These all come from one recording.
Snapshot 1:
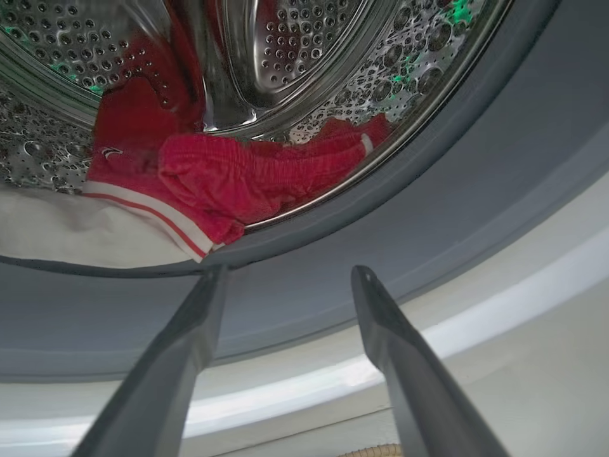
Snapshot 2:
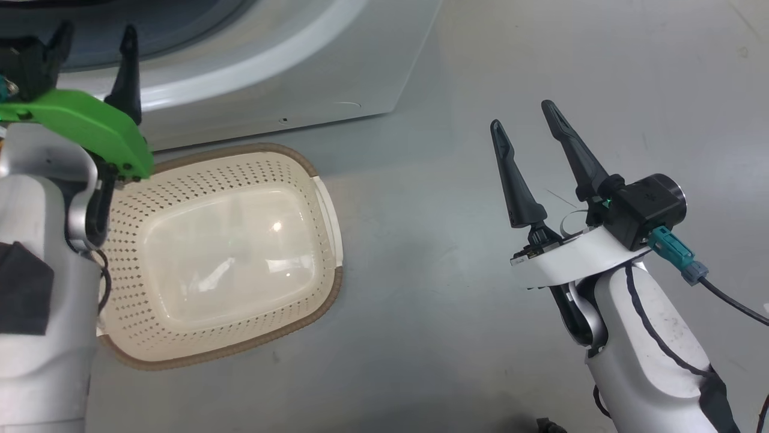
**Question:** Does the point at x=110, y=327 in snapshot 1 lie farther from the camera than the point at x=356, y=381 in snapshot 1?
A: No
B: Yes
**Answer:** A

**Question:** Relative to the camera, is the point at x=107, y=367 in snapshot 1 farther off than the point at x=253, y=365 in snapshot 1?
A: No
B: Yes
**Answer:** A

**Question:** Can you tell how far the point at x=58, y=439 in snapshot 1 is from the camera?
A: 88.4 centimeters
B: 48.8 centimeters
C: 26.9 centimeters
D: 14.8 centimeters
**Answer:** D

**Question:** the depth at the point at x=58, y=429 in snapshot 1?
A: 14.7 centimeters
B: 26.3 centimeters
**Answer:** A

